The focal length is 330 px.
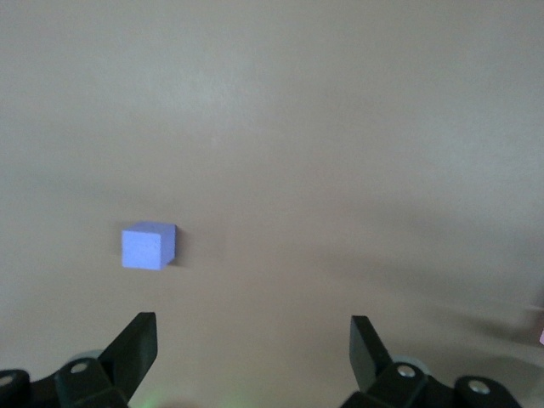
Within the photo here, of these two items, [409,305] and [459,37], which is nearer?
[459,37]

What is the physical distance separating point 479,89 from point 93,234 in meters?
0.655

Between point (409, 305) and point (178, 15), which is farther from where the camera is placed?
point (409, 305)

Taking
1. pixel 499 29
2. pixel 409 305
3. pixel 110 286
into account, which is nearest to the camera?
pixel 499 29

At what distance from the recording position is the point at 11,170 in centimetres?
55.6

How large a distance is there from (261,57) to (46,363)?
68.8 centimetres

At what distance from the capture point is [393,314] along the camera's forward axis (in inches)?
21.62

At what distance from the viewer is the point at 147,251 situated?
502mm

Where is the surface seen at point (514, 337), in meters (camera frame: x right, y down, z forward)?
(0.396, 0.214, 0.539)

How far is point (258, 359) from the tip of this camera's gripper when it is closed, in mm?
473

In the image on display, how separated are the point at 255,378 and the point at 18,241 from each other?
492 millimetres

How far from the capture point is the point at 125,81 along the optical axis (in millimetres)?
511

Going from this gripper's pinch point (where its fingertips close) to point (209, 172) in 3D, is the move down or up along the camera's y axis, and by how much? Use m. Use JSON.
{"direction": "up", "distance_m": 0.119}

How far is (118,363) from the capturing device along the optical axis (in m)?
0.115

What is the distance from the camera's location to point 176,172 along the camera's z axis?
533mm

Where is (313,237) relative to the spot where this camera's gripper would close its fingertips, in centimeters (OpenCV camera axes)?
(7.3, -1.4, 37.1)

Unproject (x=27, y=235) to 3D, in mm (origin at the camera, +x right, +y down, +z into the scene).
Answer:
(-438, 50, 579)

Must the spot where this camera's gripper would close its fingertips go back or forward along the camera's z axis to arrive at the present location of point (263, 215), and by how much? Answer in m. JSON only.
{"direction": "forward", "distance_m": 0.371}

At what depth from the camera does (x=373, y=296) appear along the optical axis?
546 millimetres

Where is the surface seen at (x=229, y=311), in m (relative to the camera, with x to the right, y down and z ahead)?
(-0.078, 0.181, 0.574)

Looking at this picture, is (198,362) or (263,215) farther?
(198,362)

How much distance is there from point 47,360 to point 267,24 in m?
0.724

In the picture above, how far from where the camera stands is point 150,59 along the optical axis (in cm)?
50.2

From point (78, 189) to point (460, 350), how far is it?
70.1cm

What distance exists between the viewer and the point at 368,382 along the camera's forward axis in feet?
0.395

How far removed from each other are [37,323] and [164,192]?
0.366 meters

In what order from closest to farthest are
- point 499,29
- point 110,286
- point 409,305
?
point 499,29 < point 409,305 < point 110,286
